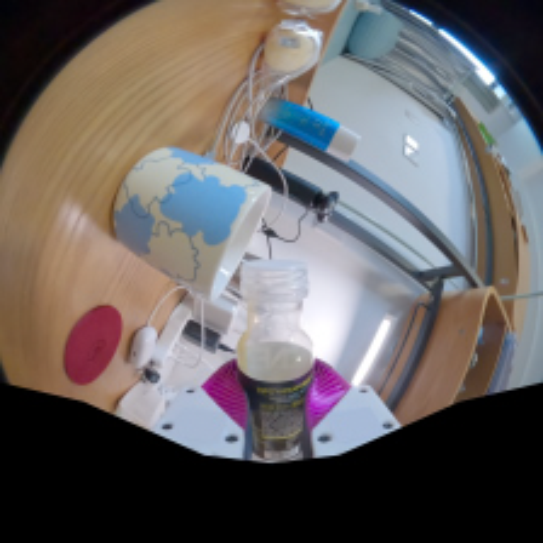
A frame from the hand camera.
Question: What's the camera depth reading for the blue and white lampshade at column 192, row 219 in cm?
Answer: Approximately 9.2 centimeters.

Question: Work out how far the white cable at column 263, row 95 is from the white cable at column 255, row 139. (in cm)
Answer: Approximately 7.7 centimeters.

